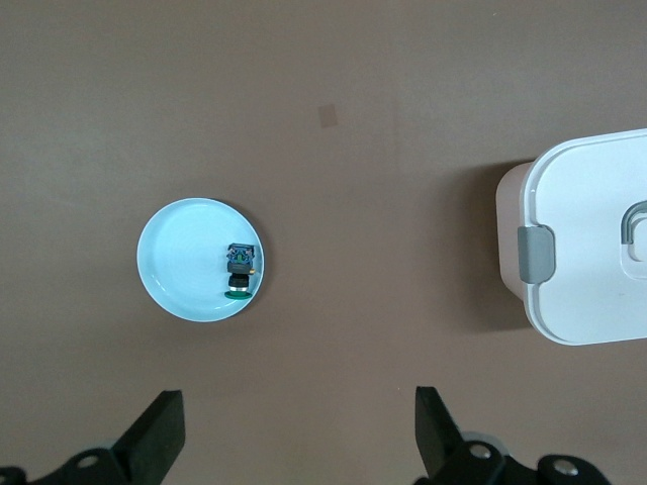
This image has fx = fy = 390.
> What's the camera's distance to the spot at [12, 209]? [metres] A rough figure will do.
0.57m or so.
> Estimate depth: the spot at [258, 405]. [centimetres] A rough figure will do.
It's roughly 63cm from the lens.
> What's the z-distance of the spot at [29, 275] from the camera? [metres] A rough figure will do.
0.59m.
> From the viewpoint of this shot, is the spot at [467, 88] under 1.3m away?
Yes
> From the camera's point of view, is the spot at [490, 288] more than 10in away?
Yes
